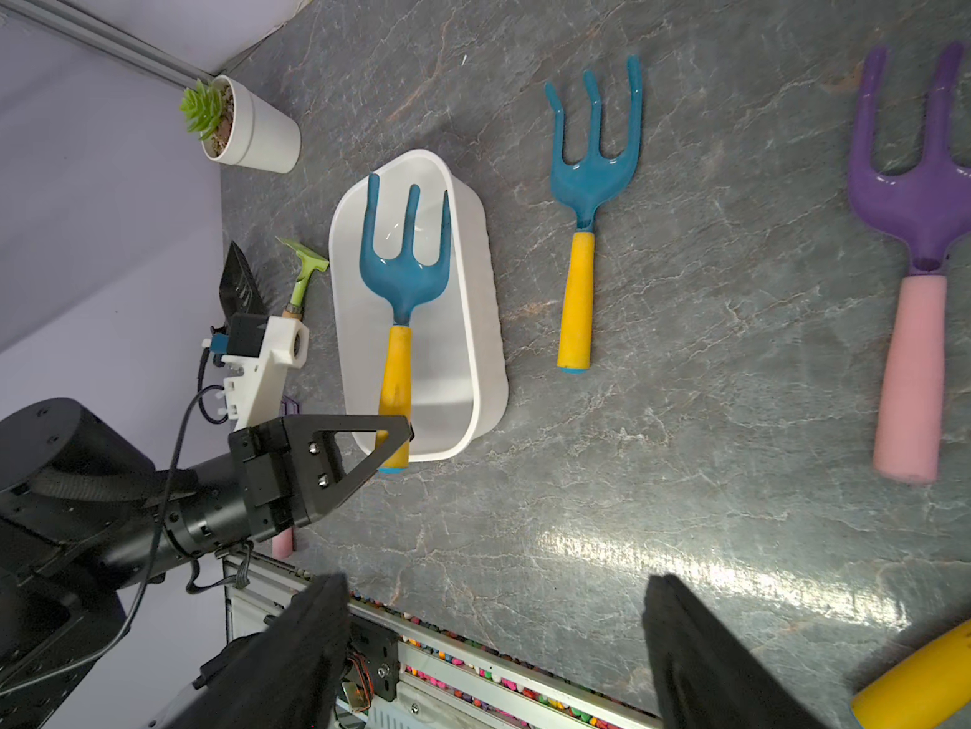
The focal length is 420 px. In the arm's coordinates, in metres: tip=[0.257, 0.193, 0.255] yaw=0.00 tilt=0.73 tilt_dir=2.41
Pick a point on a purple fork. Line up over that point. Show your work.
Purple fork: at (927, 206)
Spot straight below the gripper: (682, 442)
Gap right in the picture: about 0.122 m
Gap up in the picture: about 0.131 m
Picture right, in the arm's axes = (cos(yaw), sin(yaw)) = (cos(0.00), sin(0.00)) = (1.000, 0.000)
Picture up, in the arm's axes = (-sin(yaw), cos(yaw)) = (0.000, 1.000)
Move = gap right * picture right + gap up * picture up = 0.122 * (1.000, 0.000) + 0.131 * (0.000, 1.000) = (0.122, 0.131) m
Target = tip + move = (0.257, 0.193) + (0.122, 0.131) = (0.379, 0.324) m
Distance to move = sqrt(0.122^2 + 0.131^2) = 0.179 m
Lined up to begin with (within 0.02 m)? 0.179 >= 0.02, so no
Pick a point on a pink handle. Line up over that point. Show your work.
Pink handle: at (914, 372)
Spot straight below the gripper: (682, 442)
Gap right in the picture: about 0.115 m
Gap up in the picture: about 0.048 m
Picture right, in the arm's axes = (cos(yaw), sin(yaw)) = (cos(0.00), sin(0.00)) = (1.000, 0.000)
Picture up, in the arm's axes = (-sin(yaw), cos(yaw)) = (0.000, 1.000)
Move = gap right * picture right + gap up * picture up = 0.115 * (1.000, 0.000) + 0.048 * (0.000, 1.000) = (0.115, 0.048) m
Target = tip + move = (0.257, 0.193) + (0.115, 0.048) = (0.372, 0.241) m
Distance to move = sqrt(0.115^2 + 0.048^2) = 0.125 m
Lined up to begin with (within 0.02 m)? 0.125 >= 0.02, so no
